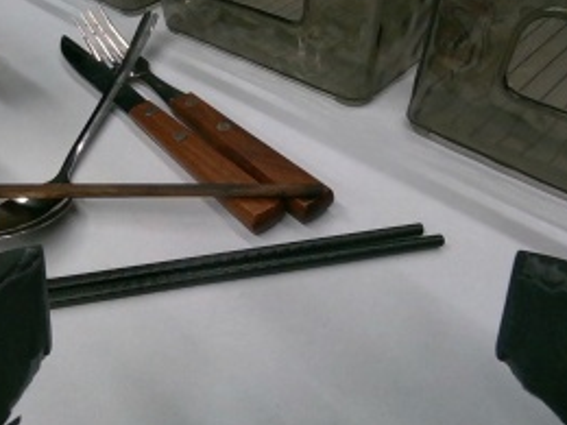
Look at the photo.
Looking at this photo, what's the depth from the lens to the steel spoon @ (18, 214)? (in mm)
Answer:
Depth: 172 millimetres.
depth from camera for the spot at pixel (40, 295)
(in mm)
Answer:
I'd estimate 75 millimetres.
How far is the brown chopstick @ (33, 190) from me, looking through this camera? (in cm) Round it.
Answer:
Estimated at 18 centimetres.
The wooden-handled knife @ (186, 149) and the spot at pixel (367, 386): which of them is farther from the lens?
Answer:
The wooden-handled knife @ (186, 149) sits farther back.
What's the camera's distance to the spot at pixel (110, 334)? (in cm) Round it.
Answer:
Its depth is about 15 centimetres.
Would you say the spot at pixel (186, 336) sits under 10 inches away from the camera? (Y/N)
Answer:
Y
